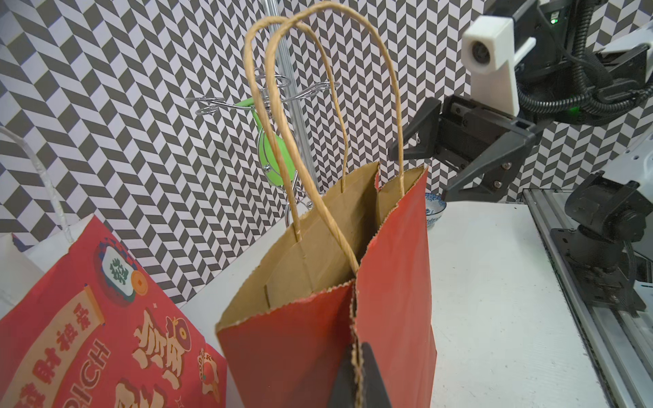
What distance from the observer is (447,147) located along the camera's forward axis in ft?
0.92

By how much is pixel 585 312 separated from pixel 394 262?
401 mm

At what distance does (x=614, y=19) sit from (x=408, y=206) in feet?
2.20

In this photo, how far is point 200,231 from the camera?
508mm

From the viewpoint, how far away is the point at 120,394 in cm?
16.4

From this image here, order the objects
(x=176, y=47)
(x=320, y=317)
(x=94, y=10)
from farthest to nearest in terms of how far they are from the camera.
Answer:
(x=176, y=47), (x=94, y=10), (x=320, y=317)

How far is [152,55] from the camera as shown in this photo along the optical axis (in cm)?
40.2

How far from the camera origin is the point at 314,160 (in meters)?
0.86

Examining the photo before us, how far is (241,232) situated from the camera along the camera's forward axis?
0.62 m

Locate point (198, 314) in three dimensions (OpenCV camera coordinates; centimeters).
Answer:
(-29.7, 17.8, 45.6)

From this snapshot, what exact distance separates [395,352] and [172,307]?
275 millimetres

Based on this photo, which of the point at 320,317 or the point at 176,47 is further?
the point at 176,47

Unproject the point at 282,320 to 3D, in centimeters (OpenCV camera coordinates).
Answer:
(-2.7, 3.9, 9.4)

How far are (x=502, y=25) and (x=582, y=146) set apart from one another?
0.61m

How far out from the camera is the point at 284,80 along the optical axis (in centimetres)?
71.1

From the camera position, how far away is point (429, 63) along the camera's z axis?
1.949ft

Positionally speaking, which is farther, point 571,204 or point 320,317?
point 571,204

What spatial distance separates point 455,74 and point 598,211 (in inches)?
16.78

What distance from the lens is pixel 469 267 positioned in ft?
1.49

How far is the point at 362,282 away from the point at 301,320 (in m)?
0.03

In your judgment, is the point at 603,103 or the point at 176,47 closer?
the point at 603,103

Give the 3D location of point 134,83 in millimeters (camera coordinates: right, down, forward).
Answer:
(-356, -213, 382)

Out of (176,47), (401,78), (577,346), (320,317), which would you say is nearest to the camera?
(320,317)
